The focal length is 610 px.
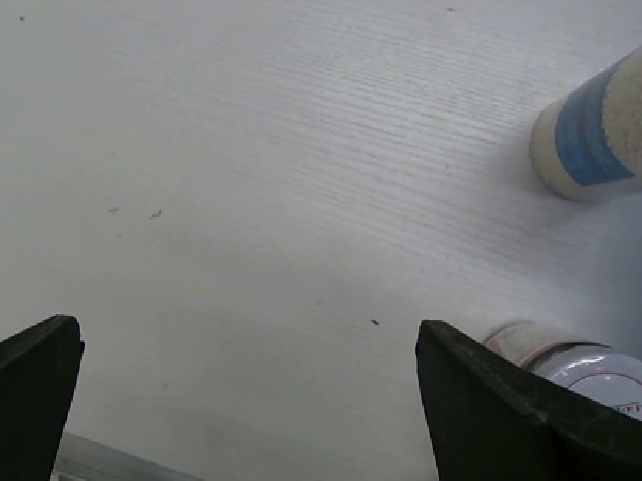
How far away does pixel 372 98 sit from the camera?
1.125 ft

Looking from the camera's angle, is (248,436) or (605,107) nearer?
(605,107)

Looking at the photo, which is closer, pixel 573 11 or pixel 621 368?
pixel 621 368

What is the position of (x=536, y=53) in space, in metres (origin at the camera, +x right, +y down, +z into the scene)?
(0.115, -0.101, 0.342)

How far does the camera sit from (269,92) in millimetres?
344

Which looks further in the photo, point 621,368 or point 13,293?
point 13,293

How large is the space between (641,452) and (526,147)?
290mm

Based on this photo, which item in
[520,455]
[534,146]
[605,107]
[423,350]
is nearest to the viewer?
[520,455]

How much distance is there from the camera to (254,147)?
0.344 meters

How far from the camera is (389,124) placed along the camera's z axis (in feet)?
1.124

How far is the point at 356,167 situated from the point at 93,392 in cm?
20.0

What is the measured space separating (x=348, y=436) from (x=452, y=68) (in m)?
0.212

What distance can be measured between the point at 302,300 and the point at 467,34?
0.172 m

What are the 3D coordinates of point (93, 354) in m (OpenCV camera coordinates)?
(-0.134, 0.067, 0.344)

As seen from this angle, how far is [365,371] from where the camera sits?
1.118ft

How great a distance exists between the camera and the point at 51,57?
1.139ft

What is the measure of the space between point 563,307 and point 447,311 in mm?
62

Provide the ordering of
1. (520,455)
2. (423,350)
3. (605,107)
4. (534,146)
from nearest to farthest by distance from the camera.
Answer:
(520,455)
(423,350)
(605,107)
(534,146)

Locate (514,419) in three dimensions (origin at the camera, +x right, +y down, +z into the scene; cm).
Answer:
(2.8, 2.7, 9.1)

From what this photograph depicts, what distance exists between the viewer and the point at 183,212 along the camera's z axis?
13.54 inches

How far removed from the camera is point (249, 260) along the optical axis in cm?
34.3

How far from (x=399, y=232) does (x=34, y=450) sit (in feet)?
0.822

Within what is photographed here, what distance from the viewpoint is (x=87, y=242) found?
0.345 m
